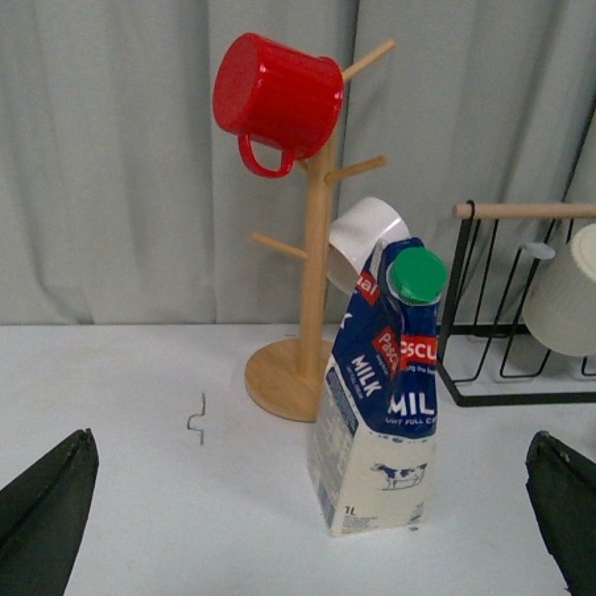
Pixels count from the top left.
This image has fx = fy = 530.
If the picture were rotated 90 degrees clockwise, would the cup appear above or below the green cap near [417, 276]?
Above.
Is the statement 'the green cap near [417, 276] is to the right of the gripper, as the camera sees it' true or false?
True.
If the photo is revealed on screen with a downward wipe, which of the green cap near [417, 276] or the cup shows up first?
The cup.
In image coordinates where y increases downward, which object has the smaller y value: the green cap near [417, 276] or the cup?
The cup.
